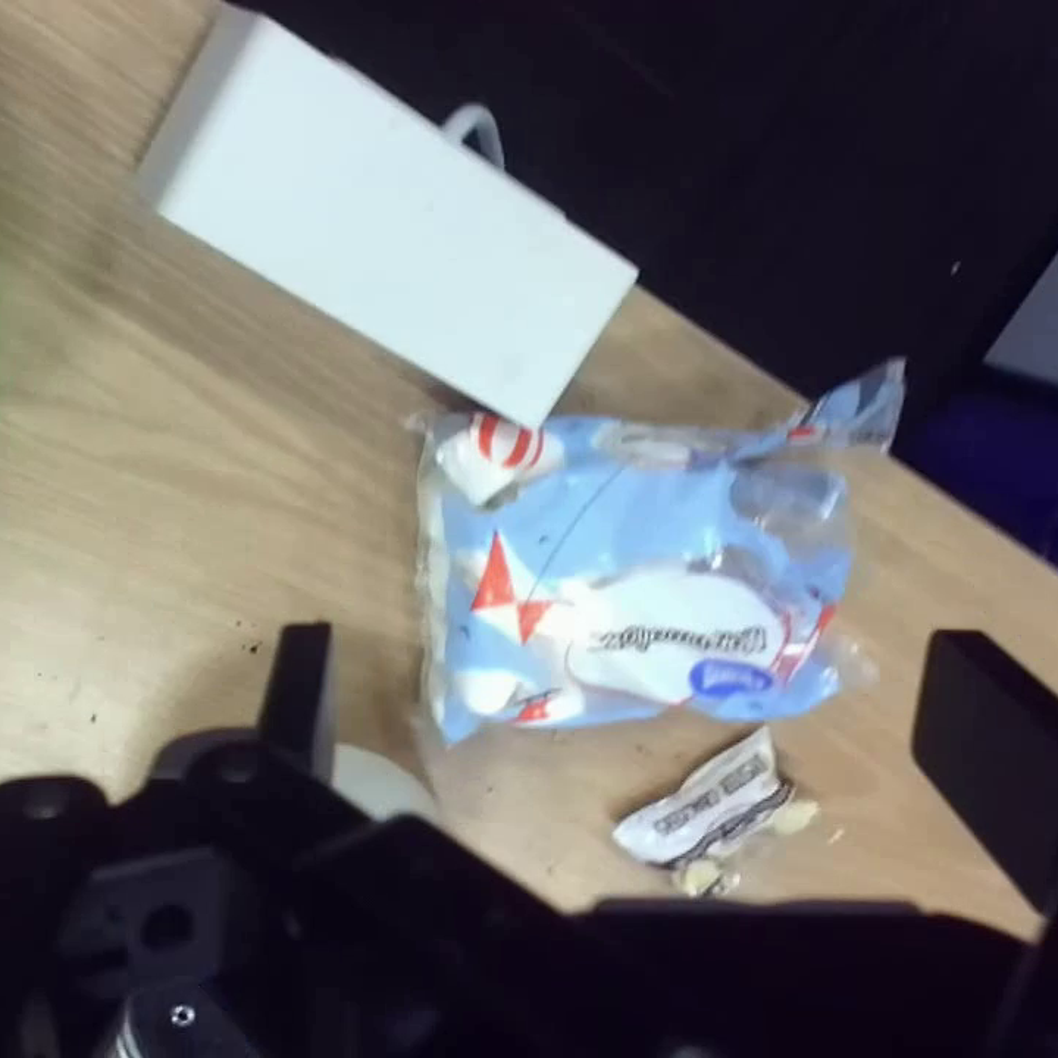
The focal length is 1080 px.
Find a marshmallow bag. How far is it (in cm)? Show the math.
Position in the image: (632, 545)
Opposite edges: (420, 570), (848, 539)
Apparent span = √((848 - 420)² + (570 - 539)²) = 429 px
Actual span ≈ 18.2 cm
Depth = focal length × actual span / apparent span = 1080 × 18.2 / 429 = 45.8 cm
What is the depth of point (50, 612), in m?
0.469
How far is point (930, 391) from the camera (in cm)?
140.2
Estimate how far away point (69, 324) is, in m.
0.428
